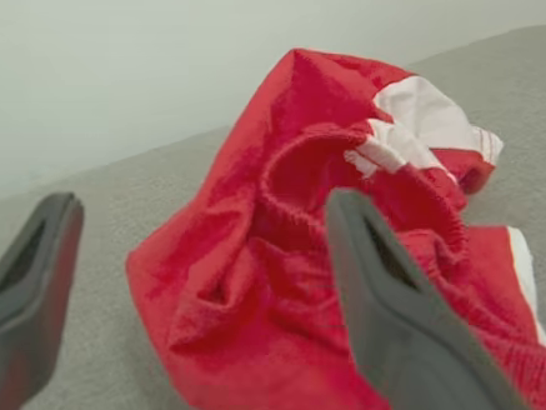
Of pixel [104, 221] and the shorts at pixel [291, 309], which is a longer way from the camera? Answer in a sentence. Comparing pixel [104, 221] with the shorts at pixel [291, 309], the object at greater depth is pixel [104, 221].
Let me check the distance from the shorts at pixel [291, 309] to pixel [439, 39]. Use cm. Answer in a sentence. A string stretched from the shorts at pixel [291, 309] to pixel [439, 39] would measure 66.8 centimeters.
Estimate the distance between the camera and pixel [369, 276]. Use cm. Tell me briefly. In camera coordinates, pixel [369, 276] has a depth of 8.9 centimeters.
how far pixel [96, 230] from pixel [369, 276]
Use cm. Answer in a sentence. A string stretched from pixel [96, 230] to pixel [369, 276] would measure 27.5 centimeters.
Now determine: pixel [133, 278] or pixel [504, 108], which is farther from the camera? Answer in a sentence. Of pixel [133, 278] and pixel [504, 108], the camera is farther from pixel [504, 108].
farther from camera: pixel [439, 39] or pixel [489, 190]? Answer in a sentence. Of pixel [439, 39] and pixel [489, 190], the one farther from the camera is pixel [439, 39].
